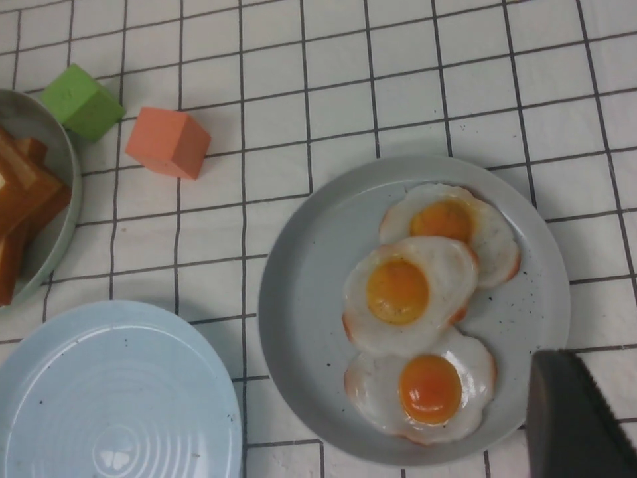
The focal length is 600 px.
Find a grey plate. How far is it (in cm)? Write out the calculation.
Location: (518, 316)
Edges: (336, 447), (487, 171)
Size in pixels = sqrt((487 - 336)^2 + (447 - 171)^2) = 315 px
Actual size ≈ 18.7 cm
Depth = focal length * actual size / size in pixels = 600 * 18.7 / 315 = 35.6 cm
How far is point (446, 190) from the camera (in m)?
0.380
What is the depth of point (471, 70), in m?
0.410
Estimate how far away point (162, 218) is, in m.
0.424
